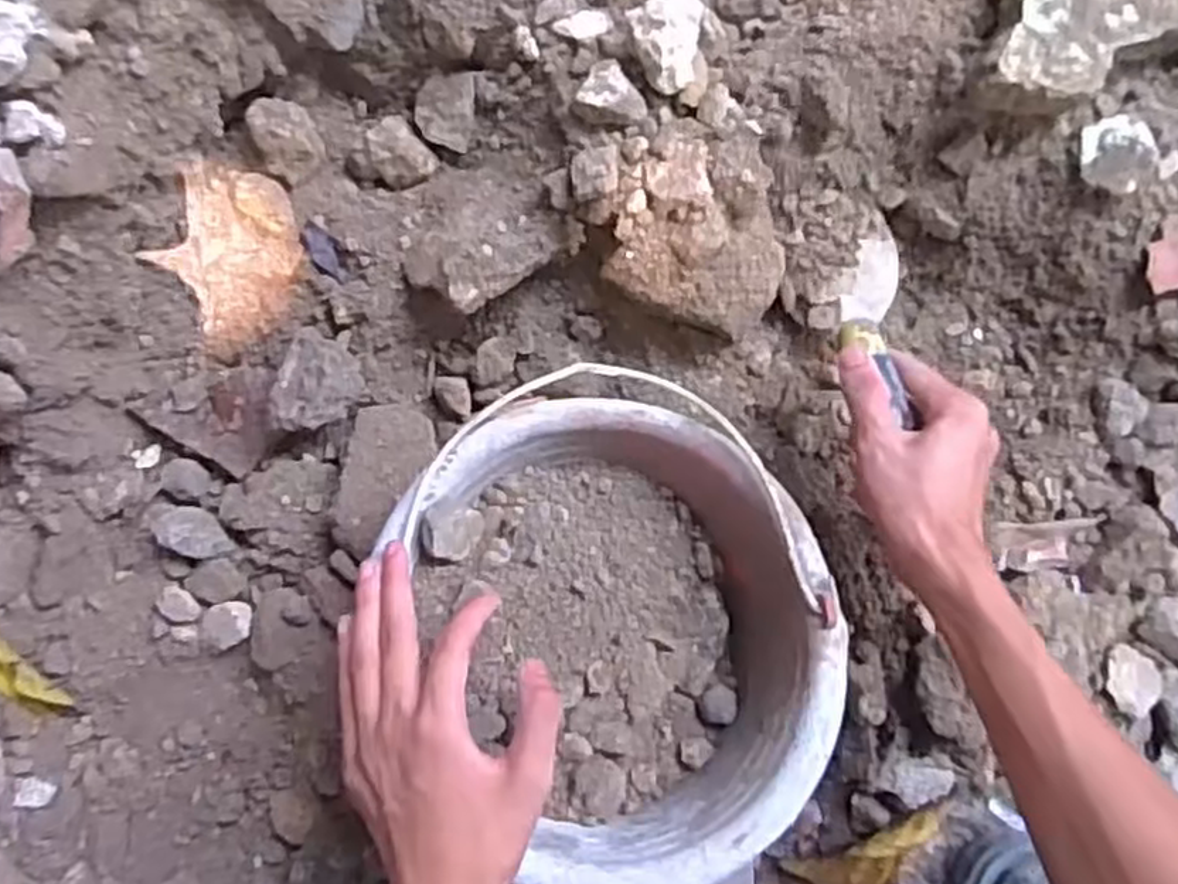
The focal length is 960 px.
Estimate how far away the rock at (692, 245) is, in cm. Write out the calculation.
Endpoints: (692, 124), (692, 327)
Physical span ≈ 12.4 cm
Span in pixels = 327 − 124 = 203 px
Distance from the camera = focal length × physical span / span in pixels = 960 × 12.4 / 203 = 58.6 cm
